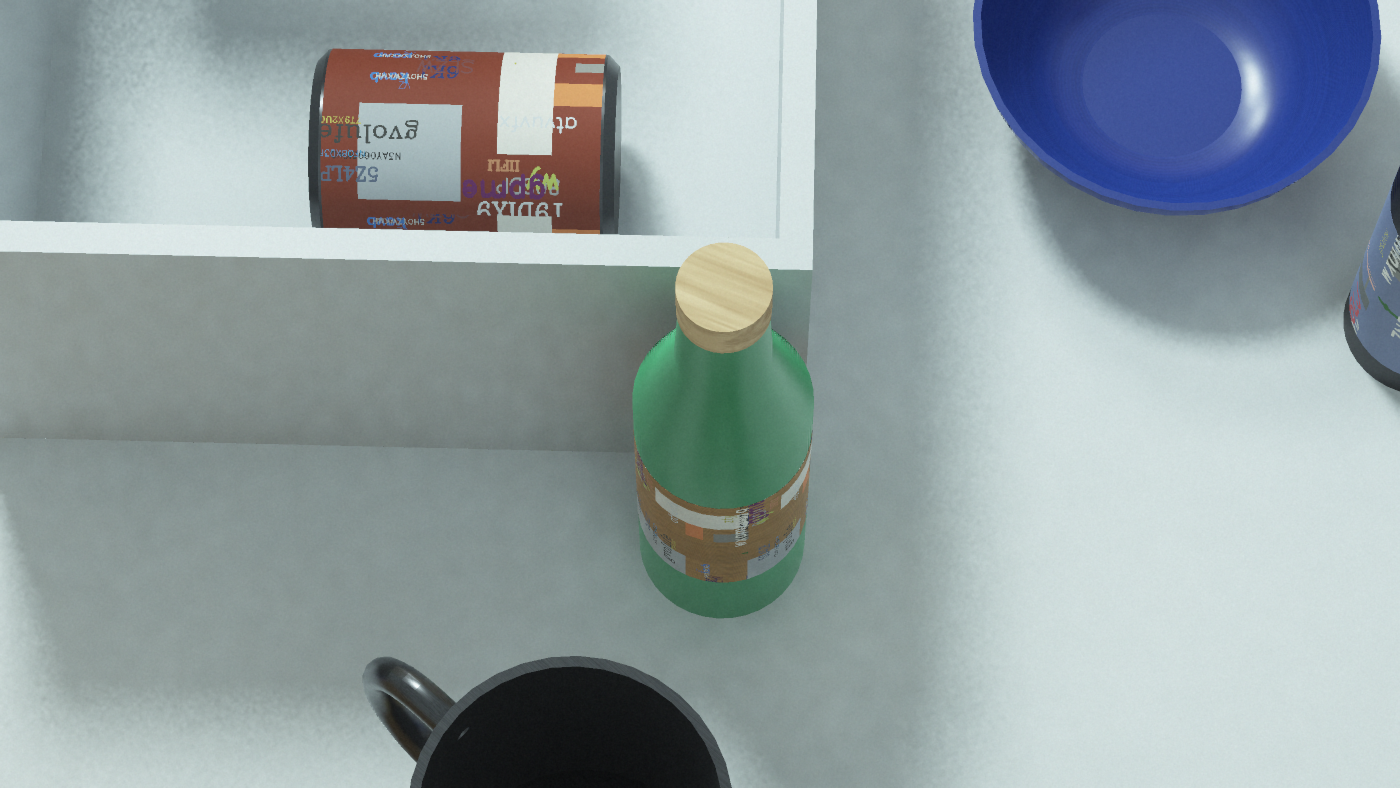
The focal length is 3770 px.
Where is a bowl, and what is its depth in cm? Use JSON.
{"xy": [1179, 92], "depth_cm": 143.3}
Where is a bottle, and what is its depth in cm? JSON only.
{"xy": [722, 442], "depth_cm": 121.6}
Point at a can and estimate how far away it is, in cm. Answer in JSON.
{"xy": [465, 141], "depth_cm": 134.8}
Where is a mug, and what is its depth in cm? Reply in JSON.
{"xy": [547, 728], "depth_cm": 106.9}
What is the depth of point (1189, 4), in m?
1.45
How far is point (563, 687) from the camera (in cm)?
103.6
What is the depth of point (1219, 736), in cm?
134.3
